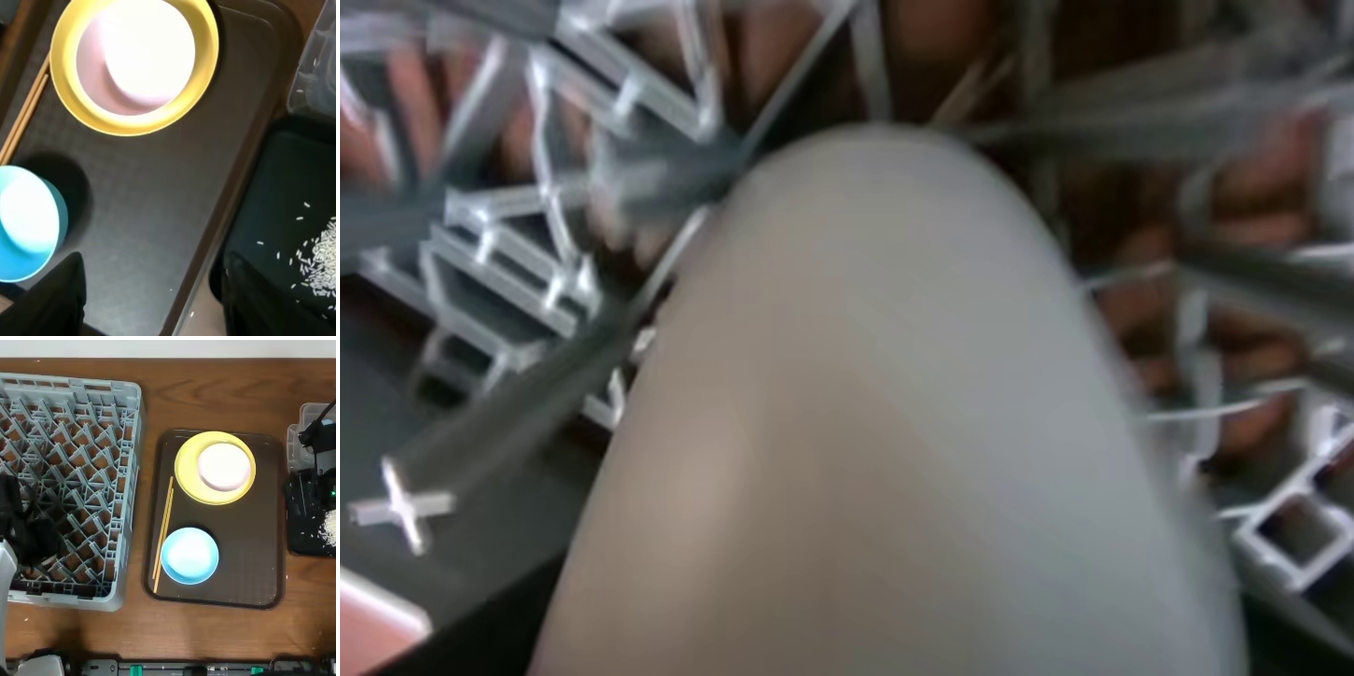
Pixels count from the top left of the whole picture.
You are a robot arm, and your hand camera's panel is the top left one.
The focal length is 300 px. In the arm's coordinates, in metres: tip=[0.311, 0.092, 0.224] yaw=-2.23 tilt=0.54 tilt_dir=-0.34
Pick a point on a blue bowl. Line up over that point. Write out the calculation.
Blue bowl: pixel (11, 224)
Spot straight below the gripper: (189, 217)
Error right in the picture ≈ -0.211 m
Error up in the picture ≈ -0.014 m
Picture right, in the arm's axes = (cos(yaw), sin(yaw)) = (cos(-2.23), sin(-2.23)) = (-0.612, -0.790)
Picture up, in the arm's axes = (-sin(yaw), cos(yaw)) = (0.790, -0.612)
Move = error right × picture right + error up × picture up = -0.211 × (-0.612, -0.790) + (-0.014) × (0.790, -0.612) = (0.118, 0.175) m
Target = tip + move = (0.311, 0.092) + (0.118, 0.175) = (0.429, 0.267) m
Length of the move = √(0.118² + 0.175²) = 0.211 m
Lined up to begin with (within 0.02 m)? 0.211 ≥ 0.02, so no
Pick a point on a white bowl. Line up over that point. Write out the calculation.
White bowl: pixel (135, 47)
Spot straight below the gripper: (189, 217)
Error right in the picture ≈ -0.056 m
Error up in the picture ≈ 0.185 m
Picture right, in the arm's axes = (cos(yaw), sin(yaw)) = (cos(-2.23), sin(-2.23)) = (-0.612, -0.790)
Picture up, in the arm's axes = (-sin(yaw), cos(yaw)) = (0.790, -0.612)
Move = error right × picture right + error up × picture up = -0.056 × (-0.612, -0.790) + 0.185 × (0.790, -0.612) = (0.180, -0.069) m
Target = tip + move = (0.311, 0.092) + (0.180, -0.069) = (0.491, 0.023) m
Length of the move = √(0.180² + (-0.069)²) = 0.193 m
Lined up to begin with (within 0.02 m)? 0.193 ≥ 0.02, so no
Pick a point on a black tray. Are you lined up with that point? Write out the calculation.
Black tray: pixel (290, 187)
Spot straight below the gripper: (189, 217)
Error right in the picture ≈ 0.102 m
Error up in the picture ≈ 0.031 m
Picture right, in the arm's axes = (cos(yaw), sin(yaw)) = (cos(-2.23), sin(-2.23)) = (-0.612, -0.790)
Picture up, in the arm's axes = (-sin(yaw), cos(yaw)) = (0.790, -0.612)
Move = error right × picture right + error up × picture up = 0.102 × (-0.612, -0.790) + 0.031 × (0.790, -0.612) = (-0.038, -0.100) m
Target = tip + move = (0.311, 0.092) + (-0.038, -0.100) = (0.273, -0.008) m
Length of the move = √((-0.038)² + (-0.100)²) = 0.107 m
Lined up (within 0.02 m)? 0.107 ≥ 0.02, so no
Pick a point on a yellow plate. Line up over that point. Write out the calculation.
Yellow plate: pixel (68, 89)
Spot straight below the gripper: (189, 217)
Error right in the picture ≈ -0.132 m
Error up in the picture ≈ 0.141 m
Picture right, in the arm's axes = (cos(yaw), sin(yaw)) = (cos(-2.23), sin(-2.23)) = (-0.612, -0.790)
Picture up, in the arm's axes = (-sin(yaw), cos(yaw)) = (0.790, -0.612)
Move = error right × picture right + error up × picture up = -0.132 × (-0.612, -0.790) + 0.141 × (0.790, -0.612) = (0.192, 0.018) m
Target = tip + move = (0.311, 0.092) + (0.192, 0.018) = (0.503, 0.110) m
Length of the move = √(0.192² + 0.018²) = 0.193 m
Lined up to begin with (within 0.02 m)? 0.193 ≥ 0.02, so no
